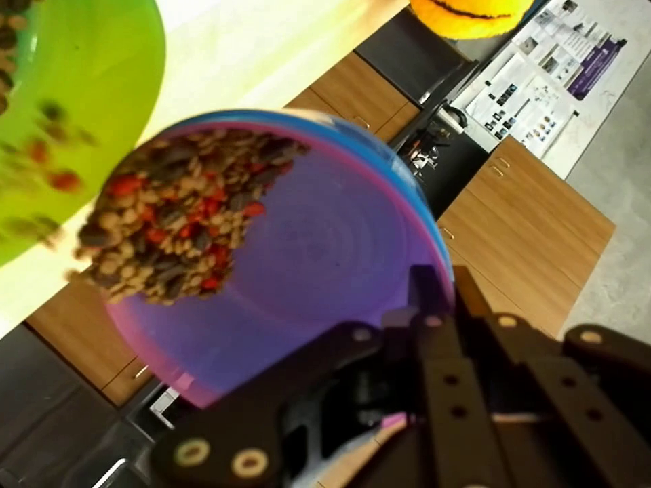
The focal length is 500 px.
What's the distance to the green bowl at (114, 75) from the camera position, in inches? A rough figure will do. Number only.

7

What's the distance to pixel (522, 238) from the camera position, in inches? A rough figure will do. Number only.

106

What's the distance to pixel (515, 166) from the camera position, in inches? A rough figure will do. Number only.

111

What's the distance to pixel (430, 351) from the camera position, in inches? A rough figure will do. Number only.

4

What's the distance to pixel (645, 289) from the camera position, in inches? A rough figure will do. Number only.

121

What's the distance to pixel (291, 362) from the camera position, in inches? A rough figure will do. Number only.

4

